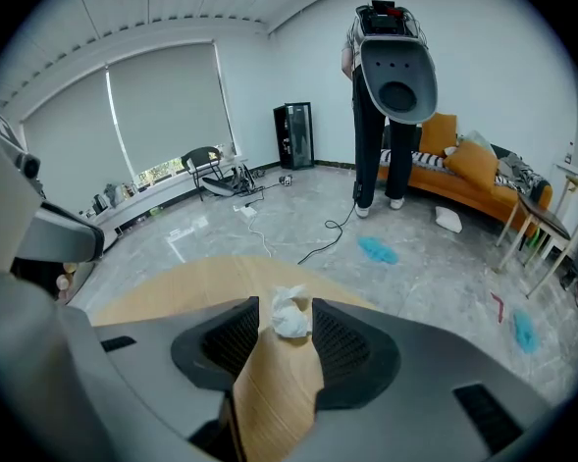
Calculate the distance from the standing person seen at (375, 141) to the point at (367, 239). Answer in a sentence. The estimated distance from the point at (367, 239) to the standing person seen at (375, 141) is 574 mm.
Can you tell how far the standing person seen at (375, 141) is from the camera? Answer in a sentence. Relative to the camera, the standing person seen at (375, 141) sits at a depth of 707 mm.
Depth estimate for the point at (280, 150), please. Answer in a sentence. From the viewpoint of this photo, the point at (280, 150) is 2422 mm away.
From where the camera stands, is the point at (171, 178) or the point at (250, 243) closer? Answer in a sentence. Comparing the point at (171, 178) and the point at (250, 243), the smaller distance from the camera belongs to the point at (250, 243).
